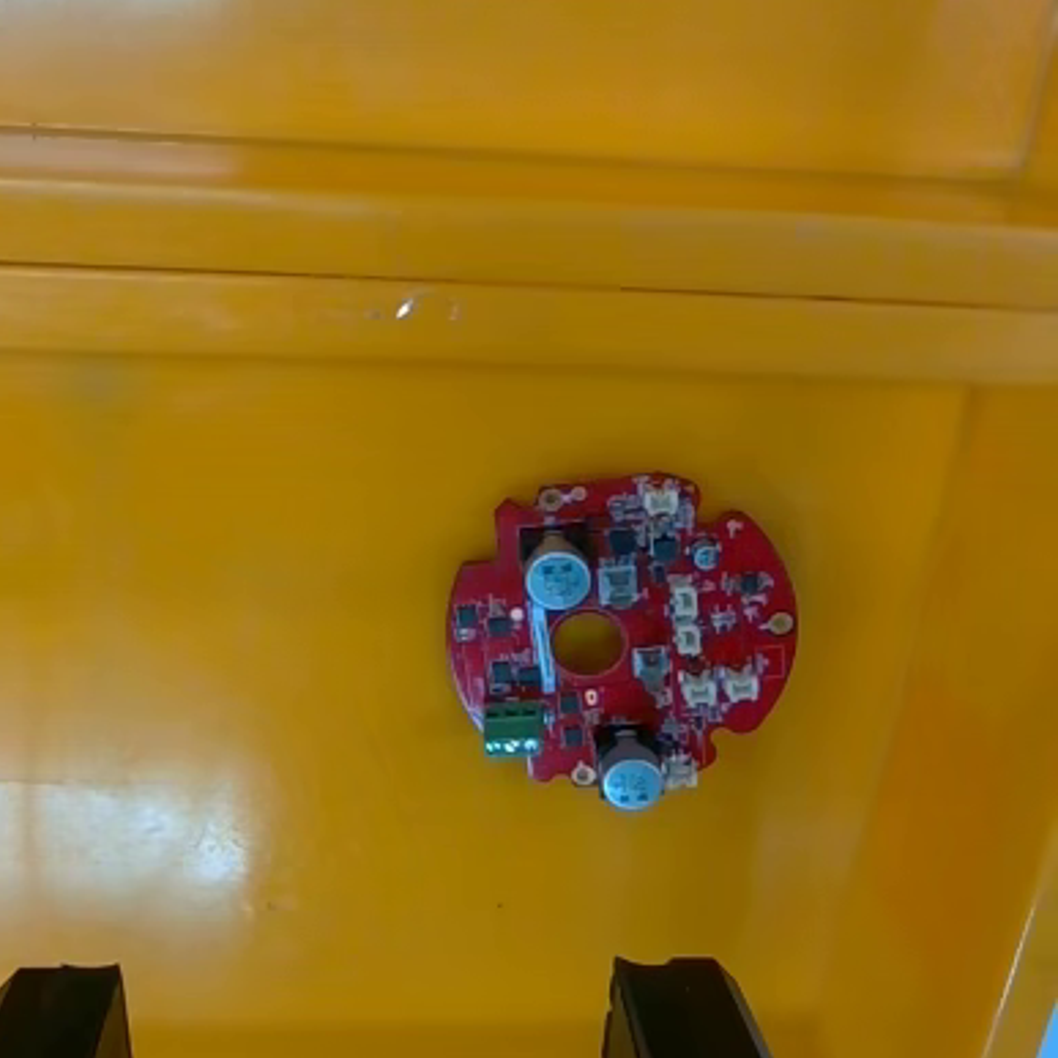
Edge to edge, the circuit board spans 0.086 m.
